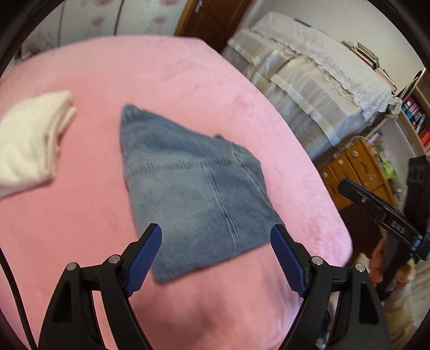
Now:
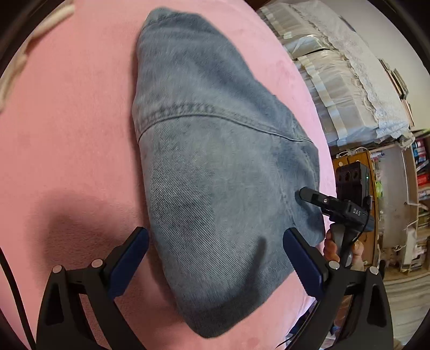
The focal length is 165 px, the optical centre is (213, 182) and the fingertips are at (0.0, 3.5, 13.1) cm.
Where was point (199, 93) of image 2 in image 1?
[146, 160]
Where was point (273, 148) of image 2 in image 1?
[207, 174]
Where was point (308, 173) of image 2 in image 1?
[248, 181]
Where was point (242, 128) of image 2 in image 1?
[174, 170]
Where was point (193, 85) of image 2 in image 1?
[143, 157]
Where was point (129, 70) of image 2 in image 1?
[120, 152]
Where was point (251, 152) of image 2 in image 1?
[183, 182]
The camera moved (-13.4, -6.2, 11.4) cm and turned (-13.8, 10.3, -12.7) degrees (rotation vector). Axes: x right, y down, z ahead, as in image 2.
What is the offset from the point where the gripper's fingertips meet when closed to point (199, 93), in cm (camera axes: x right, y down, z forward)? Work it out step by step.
Match in image 1: (146, 160)
Lens distortion: too large to triangulate
Depth by eye ≈ 11.5 cm
Right of the camera ≈ -1.1 cm
Down from the camera ≈ -6.9 cm
From the fingertips = (right, down, depth) - fingertips = (-1.1, -6.9, 11.5) - (0.0, 3.5, 13.1) = (-1.1, -10.4, -1.6) cm
Between the fingers? no
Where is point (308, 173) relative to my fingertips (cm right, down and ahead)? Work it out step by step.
Match in image 1: (248, 181)
Lens distortion: too large to triangulate
Depth by eye ≈ 22.9 cm
Right of the camera ≈ 15.0 cm
Down from the camera ≈ -1.4 cm
From the fingertips = (right, down, depth) - fingertips = (15.0, -1.4, 22.9) - (0.0, 3.5, 13.1) = (15.0, -4.9, 9.8) cm
Between the fingers? no
